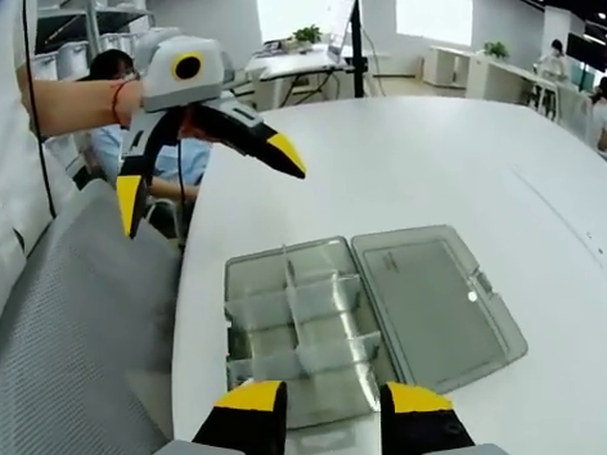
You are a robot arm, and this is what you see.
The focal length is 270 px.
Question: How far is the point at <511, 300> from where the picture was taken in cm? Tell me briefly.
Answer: The depth of the point at <511, 300> is 21.5 centimeters.

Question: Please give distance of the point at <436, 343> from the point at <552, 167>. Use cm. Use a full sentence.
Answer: The point at <436, 343> and the point at <552, 167> sit about 55.4 centimeters from each other.

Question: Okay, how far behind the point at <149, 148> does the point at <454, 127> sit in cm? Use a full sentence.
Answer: The depth of the point at <454, 127> exceeds that of the point at <149, 148> by 35.2 centimeters.

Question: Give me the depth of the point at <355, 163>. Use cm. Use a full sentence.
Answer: The point at <355, 163> appears at a camera distance of 44.5 centimeters.

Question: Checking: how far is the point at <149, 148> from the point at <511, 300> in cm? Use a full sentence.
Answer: The direct distance between the point at <149, 148> and the point at <511, 300> works out to 37.5 centimeters.

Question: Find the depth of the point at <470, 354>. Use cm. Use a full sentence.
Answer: The z-distance from the camera to the point at <470, 354> is 16.7 centimeters.

